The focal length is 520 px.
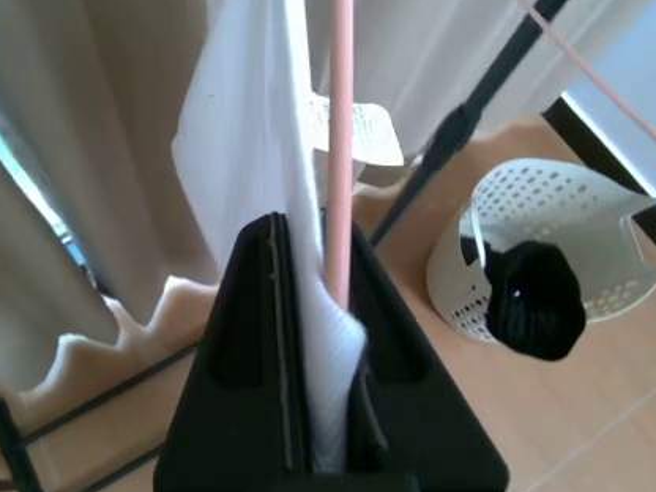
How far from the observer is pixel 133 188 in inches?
28.90

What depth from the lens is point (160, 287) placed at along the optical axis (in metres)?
1.167

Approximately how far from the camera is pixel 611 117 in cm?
157.8

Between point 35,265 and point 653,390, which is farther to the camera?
point 653,390

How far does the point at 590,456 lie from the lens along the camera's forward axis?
129.8 centimetres

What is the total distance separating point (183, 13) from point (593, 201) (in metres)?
1.047

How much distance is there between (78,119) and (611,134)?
5.083 feet

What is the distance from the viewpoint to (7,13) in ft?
1.260

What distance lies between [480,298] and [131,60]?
0.843 metres

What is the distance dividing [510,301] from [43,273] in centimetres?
85.7

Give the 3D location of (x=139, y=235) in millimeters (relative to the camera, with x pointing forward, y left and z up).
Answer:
(869, 335, 19)

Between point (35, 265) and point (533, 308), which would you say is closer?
point (35, 265)

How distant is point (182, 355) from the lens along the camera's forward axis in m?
1.189

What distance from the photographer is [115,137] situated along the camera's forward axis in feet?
1.991

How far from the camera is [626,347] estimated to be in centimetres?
143.0

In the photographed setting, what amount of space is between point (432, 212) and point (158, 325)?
818 mm

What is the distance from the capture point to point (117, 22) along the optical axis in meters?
0.461

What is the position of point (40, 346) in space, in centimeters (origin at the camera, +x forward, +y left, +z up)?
(99.3, 60.3, -21.0)

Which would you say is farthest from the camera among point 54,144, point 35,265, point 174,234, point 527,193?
point 527,193

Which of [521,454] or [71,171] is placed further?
[521,454]

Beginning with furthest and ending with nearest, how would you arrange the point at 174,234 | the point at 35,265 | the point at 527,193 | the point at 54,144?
the point at 527,193, the point at 174,234, the point at 35,265, the point at 54,144

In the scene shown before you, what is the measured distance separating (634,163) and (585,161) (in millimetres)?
122

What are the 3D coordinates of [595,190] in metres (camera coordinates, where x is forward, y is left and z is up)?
(1.207, -0.584, 0.124)
